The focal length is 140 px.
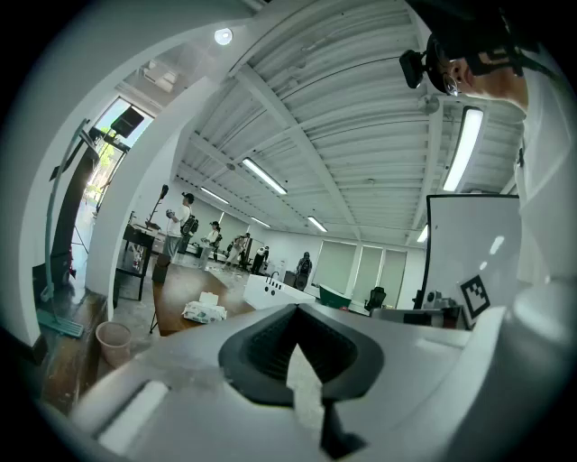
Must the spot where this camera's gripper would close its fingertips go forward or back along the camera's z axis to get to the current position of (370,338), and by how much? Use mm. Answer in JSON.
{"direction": "back", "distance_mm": 57}

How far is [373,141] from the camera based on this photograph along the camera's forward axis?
1462mm

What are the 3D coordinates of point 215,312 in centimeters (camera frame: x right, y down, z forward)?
(-33.0, 34.2, 49.4)

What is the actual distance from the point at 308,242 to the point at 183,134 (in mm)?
4821

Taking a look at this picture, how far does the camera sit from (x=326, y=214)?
402.6 cm

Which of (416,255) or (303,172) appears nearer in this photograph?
(303,172)

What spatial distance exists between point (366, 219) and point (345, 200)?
1.04 meters

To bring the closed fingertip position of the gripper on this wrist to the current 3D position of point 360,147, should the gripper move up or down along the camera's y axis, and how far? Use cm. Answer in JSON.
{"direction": "up", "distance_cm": 128.6}

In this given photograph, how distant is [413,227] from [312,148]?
3.02m

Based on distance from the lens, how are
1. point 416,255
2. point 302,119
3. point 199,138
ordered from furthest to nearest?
point 416,255, point 199,138, point 302,119

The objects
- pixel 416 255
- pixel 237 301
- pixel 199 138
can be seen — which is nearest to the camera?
pixel 237 301

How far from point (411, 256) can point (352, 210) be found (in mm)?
2631

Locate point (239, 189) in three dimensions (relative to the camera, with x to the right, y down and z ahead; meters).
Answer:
(-1.719, -1.437, 4.215)

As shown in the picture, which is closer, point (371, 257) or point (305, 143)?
point (305, 143)

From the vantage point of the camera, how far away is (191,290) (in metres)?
0.71

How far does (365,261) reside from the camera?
4284mm

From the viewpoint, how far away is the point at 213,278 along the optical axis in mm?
1147

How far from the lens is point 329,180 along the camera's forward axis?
94.09 inches

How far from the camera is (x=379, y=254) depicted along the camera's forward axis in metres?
4.12

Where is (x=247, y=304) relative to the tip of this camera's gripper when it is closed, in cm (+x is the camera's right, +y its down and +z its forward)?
(-31.4, 44.2, 75.1)

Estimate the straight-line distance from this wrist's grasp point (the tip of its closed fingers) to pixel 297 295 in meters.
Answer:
2.58

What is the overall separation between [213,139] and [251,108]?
1.27 metres

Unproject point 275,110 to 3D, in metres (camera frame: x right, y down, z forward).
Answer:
(-0.190, -1.457, 1.283)

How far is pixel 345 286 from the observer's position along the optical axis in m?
4.19

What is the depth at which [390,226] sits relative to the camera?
336.1cm

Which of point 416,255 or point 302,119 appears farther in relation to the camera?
point 416,255

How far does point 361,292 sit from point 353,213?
264.2 centimetres
